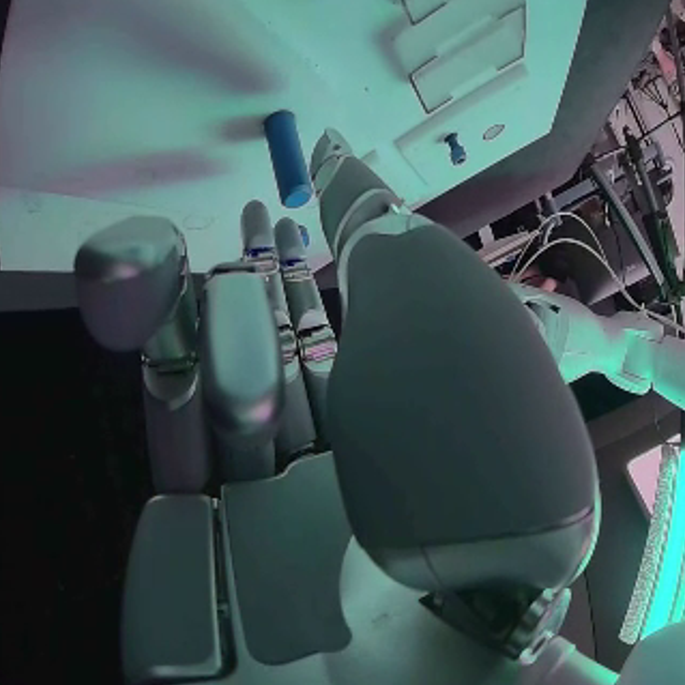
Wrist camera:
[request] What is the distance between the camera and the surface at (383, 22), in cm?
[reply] around 9.8 cm
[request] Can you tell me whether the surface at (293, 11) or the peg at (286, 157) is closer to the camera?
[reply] the surface at (293, 11)
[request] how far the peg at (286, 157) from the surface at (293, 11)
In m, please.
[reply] around 0.052 m
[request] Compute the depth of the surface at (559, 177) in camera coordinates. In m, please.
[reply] around 0.455 m
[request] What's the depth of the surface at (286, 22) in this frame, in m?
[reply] around 0.086 m
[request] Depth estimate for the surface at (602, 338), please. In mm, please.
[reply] around 347 mm
